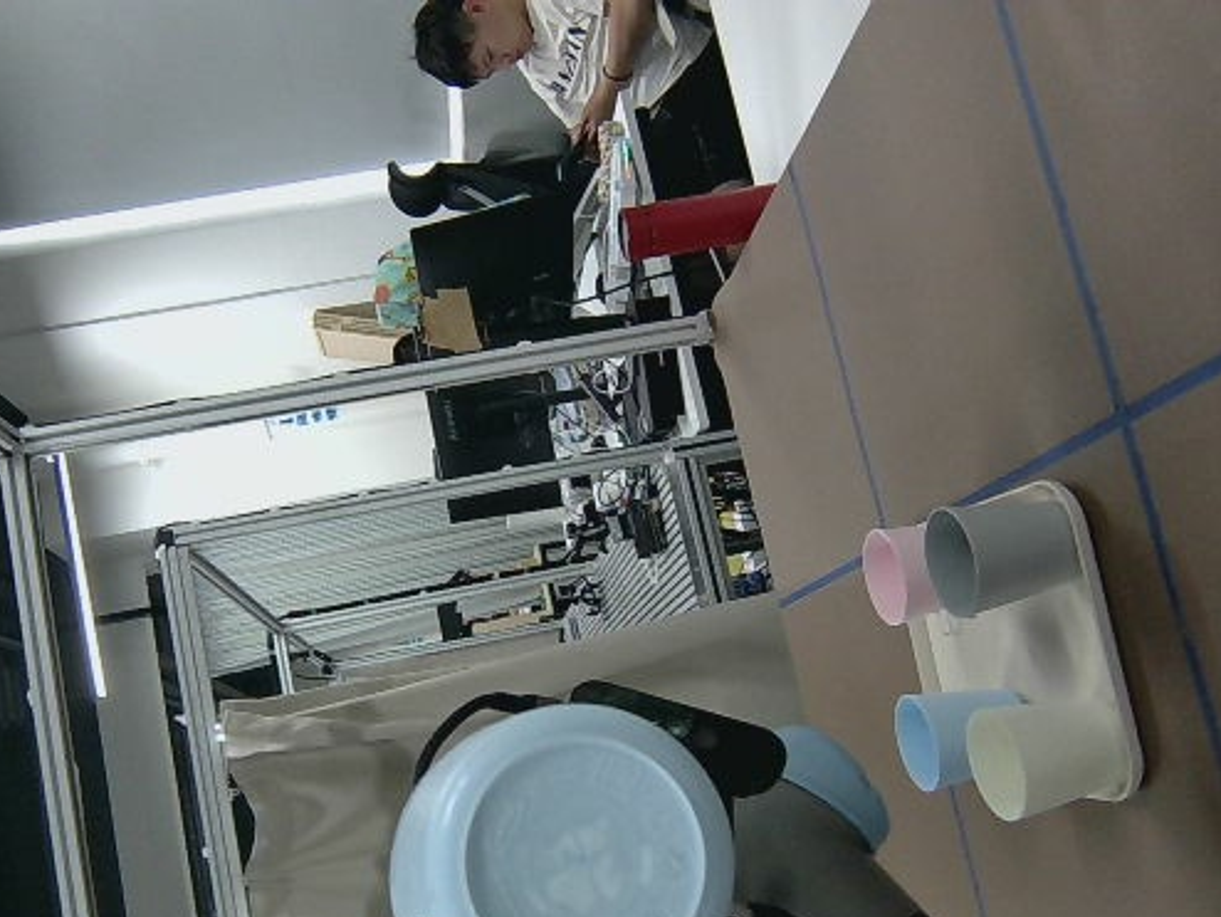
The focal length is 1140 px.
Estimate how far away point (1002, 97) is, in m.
0.749
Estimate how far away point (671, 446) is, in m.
2.124
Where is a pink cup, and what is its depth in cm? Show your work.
Position in the image: (903, 591)
Edge pixels: (889, 529), (908, 618)
Apparent size = √((908 − 889)² + (618 − 529)²) = 91 px
Physical size ≈ 6.9 cm
Distance from the camera = focal length × physical size ÷ apparent size = 1140 × 6.9 ÷ 91 = 86.4 cm
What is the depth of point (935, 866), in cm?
112.2
